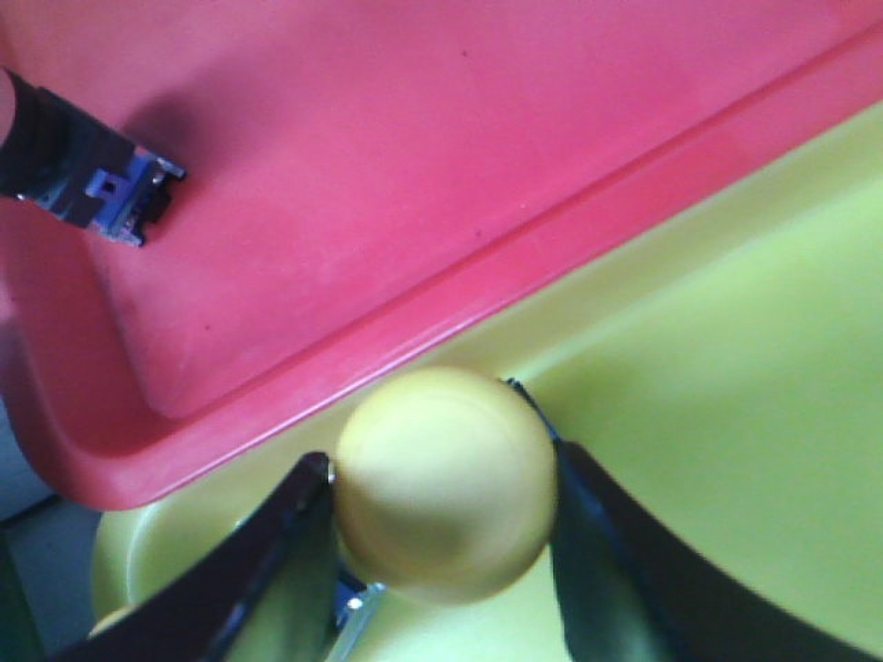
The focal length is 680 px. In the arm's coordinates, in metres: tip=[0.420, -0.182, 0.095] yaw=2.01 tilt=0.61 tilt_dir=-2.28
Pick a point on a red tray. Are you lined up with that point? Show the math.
Red tray: at (403, 164)
Going straight down, the gripper lands at: (454, 501)
Offset right in the picture ≈ -0.033 m
Offset up in the picture ≈ 0.094 m
Picture right, in the arm's axes = (cos(yaw), sin(yaw)) = (cos(2.01), sin(2.01)) = (-0.425, 0.905)
Picture up, in the arm's axes = (-sin(yaw), cos(yaw)) = (-0.905, -0.425)
Move = offset right × picture right + offset up × picture up = -0.033 × (-0.425, 0.905) + 0.094 × (-0.905, -0.425) = (-0.071, -0.070) m
Target = tip + move = (0.420, -0.182) + (-0.071, -0.070) = (0.349, -0.252) m
Length of the move = √((-0.071)² + (-0.070)²) = 0.100 m
Lined up (within 0.02 m)? 0.100 ≥ 0.02, so no
